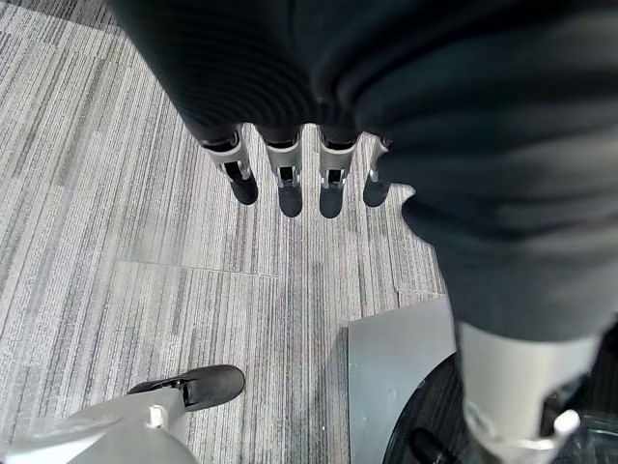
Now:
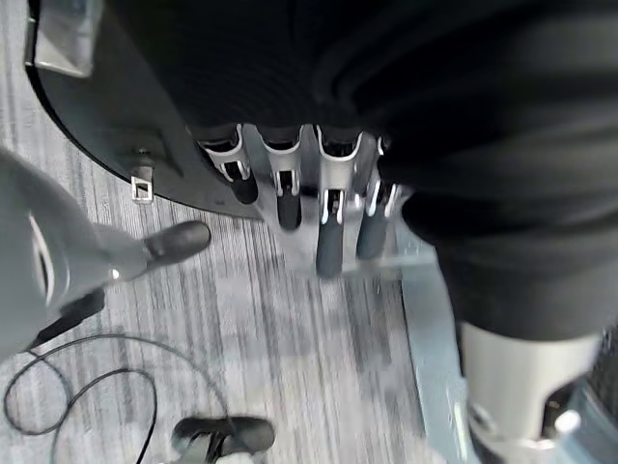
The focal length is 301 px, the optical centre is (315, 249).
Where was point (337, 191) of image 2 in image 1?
moved
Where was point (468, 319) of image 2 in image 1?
on the gripper
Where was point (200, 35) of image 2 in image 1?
on the gripper
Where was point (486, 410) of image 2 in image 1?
on the gripper
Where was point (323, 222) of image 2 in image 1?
moved
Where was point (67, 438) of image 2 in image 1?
out of view
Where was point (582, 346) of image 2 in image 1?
on the gripper
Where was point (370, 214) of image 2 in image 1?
moved
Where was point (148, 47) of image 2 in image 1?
on the gripper
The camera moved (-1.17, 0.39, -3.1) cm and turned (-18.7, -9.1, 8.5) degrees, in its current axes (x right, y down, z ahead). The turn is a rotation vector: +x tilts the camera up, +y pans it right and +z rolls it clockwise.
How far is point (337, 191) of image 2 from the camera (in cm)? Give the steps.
In image 1: it moved, so can't triangulate
Depth ≈ 16.1 cm
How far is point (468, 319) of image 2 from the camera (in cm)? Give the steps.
In image 1: it moves with the camera, so can't triangulate
Depth ≈ 8.2 cm
